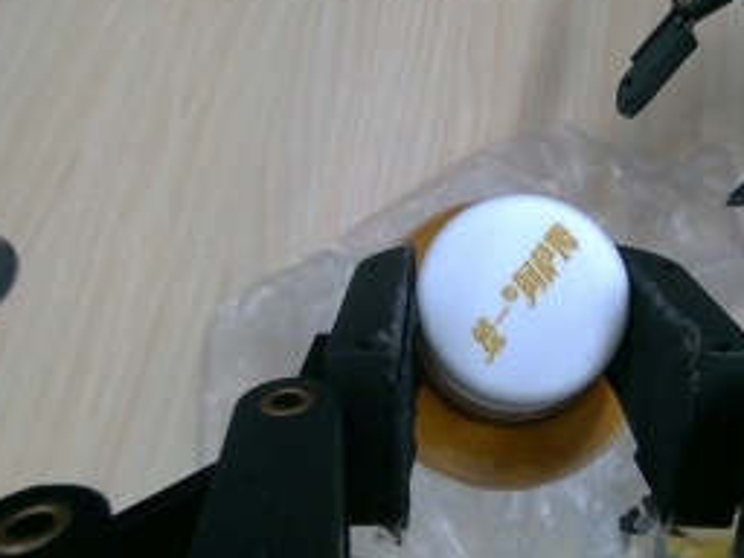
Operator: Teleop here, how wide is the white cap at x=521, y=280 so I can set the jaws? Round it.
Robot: 3 centimeters
